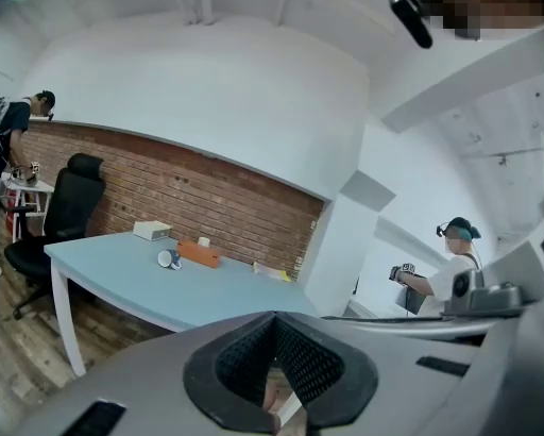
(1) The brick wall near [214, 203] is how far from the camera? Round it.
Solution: 112cm
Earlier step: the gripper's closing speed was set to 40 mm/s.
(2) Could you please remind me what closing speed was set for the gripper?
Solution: It was 40 mm/s.
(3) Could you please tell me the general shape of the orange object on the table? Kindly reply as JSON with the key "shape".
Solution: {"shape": "rectangular box-like"}
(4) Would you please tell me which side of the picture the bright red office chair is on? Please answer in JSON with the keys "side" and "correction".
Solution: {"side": "left", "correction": "The office chair is black, not bright red."}
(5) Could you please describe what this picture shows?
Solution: A wide-angle view from a gripper shows a room with a light blue table holding a few small items, a black office chair, a partly brick wall, and a person working on each side.
